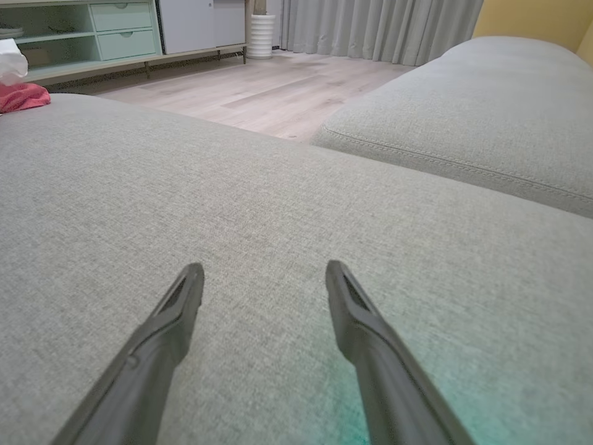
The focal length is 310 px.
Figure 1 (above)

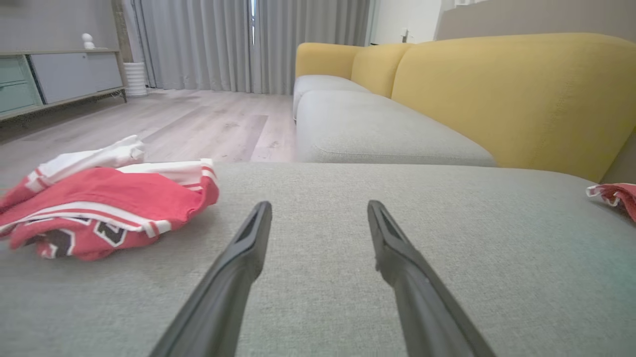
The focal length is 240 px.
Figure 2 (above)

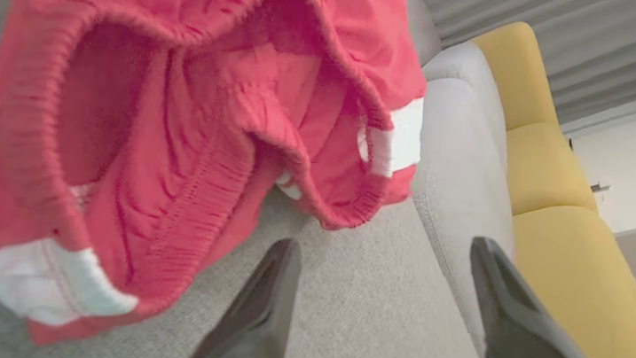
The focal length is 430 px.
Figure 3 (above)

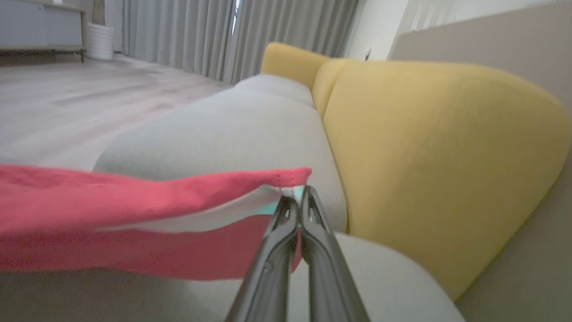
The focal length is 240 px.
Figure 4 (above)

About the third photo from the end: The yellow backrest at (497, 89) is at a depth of 75.3 cm.
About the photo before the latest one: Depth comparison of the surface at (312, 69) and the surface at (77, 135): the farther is the surface at (312, 69).
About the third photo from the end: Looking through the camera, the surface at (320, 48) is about 257.3 cm away.
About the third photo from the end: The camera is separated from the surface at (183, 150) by 145.5 cm.
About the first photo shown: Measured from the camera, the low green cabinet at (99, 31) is 172.2 cm away.
